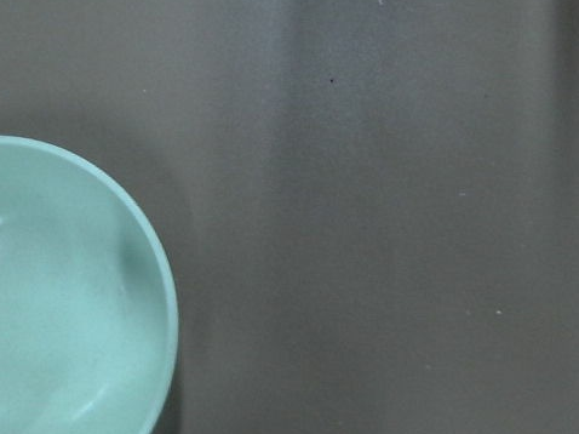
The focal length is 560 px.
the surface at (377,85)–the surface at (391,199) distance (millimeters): 53
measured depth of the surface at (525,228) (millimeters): 246
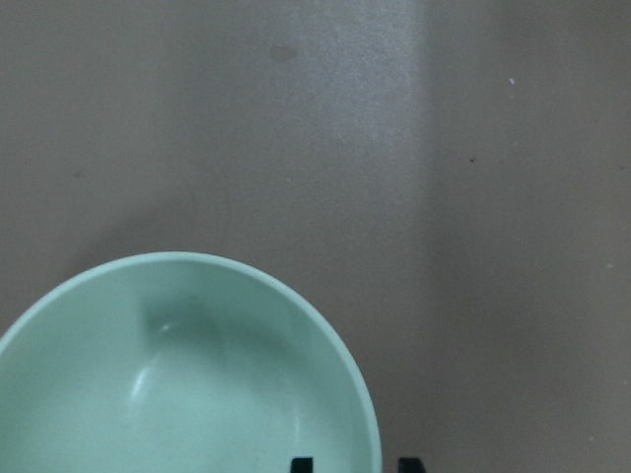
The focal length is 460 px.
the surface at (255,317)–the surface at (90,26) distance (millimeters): 165
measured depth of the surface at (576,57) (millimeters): 218
